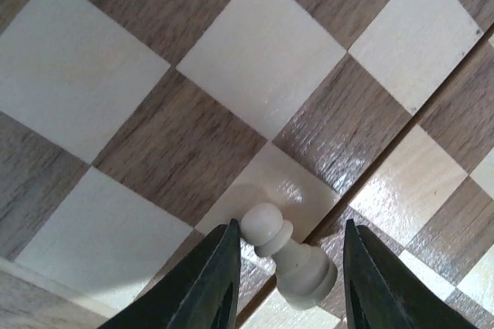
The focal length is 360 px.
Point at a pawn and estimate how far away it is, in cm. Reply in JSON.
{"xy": [306, 274], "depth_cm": 9.3}
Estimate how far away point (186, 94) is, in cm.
8.4
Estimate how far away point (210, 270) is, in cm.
6.7
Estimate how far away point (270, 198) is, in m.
0.096
